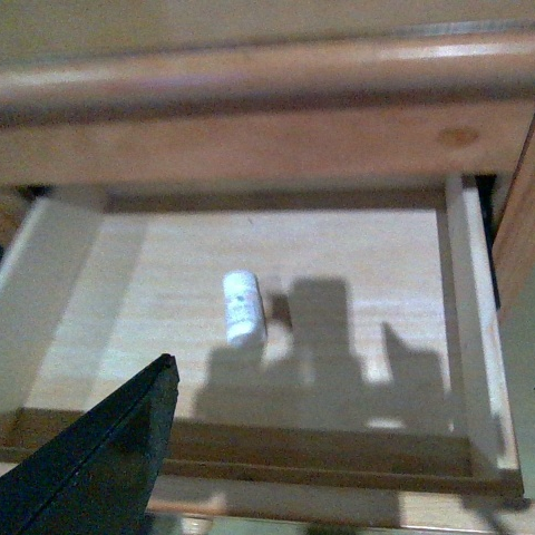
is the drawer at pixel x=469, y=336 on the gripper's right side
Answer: Yes.
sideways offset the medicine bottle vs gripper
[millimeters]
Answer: 63 left
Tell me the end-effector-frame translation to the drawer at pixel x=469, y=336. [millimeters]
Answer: 89 right, 109 down, 152 forward
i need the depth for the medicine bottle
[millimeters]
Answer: 320
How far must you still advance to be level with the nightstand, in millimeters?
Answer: 167
